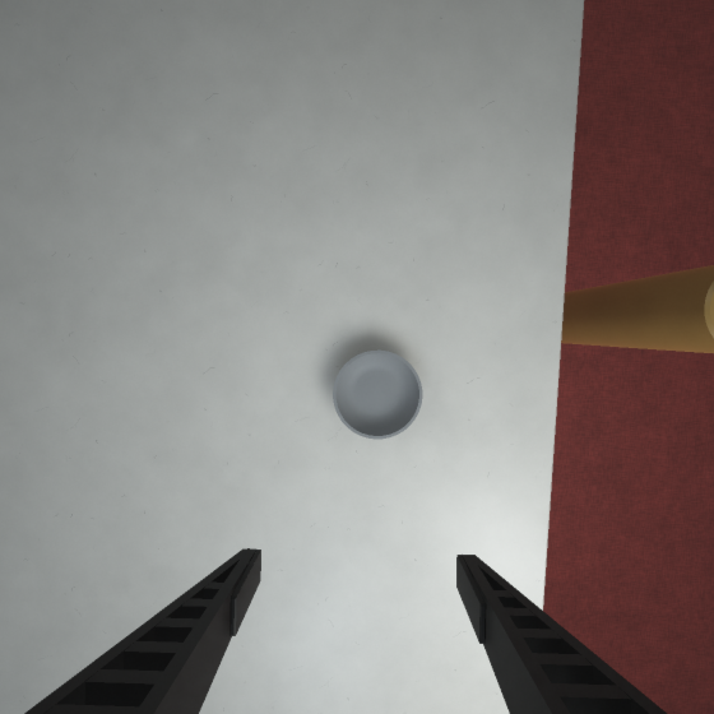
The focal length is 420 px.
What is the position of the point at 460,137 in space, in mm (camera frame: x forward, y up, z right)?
(396, 208, 98)

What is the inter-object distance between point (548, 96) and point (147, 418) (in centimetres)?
49.6

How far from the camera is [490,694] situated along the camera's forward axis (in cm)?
43.2

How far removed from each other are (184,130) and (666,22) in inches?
57.50

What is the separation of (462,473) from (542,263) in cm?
22.0

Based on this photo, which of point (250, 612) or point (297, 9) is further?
point (250, 612)

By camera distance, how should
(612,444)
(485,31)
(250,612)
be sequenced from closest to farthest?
(485,31) < (250,612) < (612,444)

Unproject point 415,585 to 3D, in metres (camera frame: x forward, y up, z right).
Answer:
(0.426, -0.233, 0.059)

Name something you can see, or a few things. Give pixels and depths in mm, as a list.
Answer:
- bowl [378,394]: 409 mm

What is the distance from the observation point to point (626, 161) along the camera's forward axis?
1.187 meters

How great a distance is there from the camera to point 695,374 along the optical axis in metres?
1.224

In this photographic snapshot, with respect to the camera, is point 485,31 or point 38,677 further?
point 38,677

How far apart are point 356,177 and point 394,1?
0.163m

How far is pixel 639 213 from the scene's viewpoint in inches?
47.09

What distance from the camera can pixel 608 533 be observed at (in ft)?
4.127

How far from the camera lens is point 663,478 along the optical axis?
1.245m

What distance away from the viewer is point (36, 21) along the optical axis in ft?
1.294

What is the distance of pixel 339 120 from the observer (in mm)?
397
